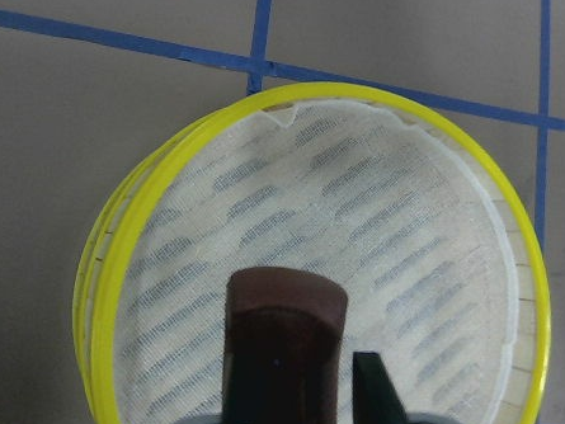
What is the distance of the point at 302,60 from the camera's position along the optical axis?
39.0 cm

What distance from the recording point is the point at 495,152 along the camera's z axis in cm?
44.8

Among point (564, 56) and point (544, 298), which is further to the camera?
point (564, 56)

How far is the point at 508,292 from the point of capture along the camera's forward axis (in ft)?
1.027

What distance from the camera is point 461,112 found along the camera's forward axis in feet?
1.435

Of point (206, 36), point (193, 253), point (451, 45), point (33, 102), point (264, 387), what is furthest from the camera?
point (451, 45)

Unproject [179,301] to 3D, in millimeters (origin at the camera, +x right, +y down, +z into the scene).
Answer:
(-46, 40, 265)

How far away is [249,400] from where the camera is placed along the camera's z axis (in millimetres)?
135

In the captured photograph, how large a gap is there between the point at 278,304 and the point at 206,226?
11.5 cm

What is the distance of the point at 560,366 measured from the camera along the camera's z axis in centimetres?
46.2

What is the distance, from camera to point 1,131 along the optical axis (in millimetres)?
319

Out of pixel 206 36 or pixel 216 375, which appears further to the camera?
pixel 206 36

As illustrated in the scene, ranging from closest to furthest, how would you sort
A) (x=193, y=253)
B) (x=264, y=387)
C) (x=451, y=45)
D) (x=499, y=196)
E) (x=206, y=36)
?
(x=264, y=387)
(x=193, y=253)
(x=499, y=196)
(x=206, y=36)
(x=451, y=45)

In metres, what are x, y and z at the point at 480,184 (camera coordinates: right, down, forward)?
(0.101, -0.014, 0.302)

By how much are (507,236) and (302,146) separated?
0.384ft

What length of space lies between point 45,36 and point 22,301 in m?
0.151

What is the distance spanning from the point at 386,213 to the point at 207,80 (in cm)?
14.3

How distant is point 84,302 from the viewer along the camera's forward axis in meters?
0.269

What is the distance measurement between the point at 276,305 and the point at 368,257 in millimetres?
151

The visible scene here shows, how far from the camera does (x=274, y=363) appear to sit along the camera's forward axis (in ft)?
0.505

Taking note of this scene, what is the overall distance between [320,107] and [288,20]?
138 millimetres

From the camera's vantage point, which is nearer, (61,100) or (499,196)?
(499,196)

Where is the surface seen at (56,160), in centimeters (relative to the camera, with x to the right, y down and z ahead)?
(-12.9, -2.9, 32.9)
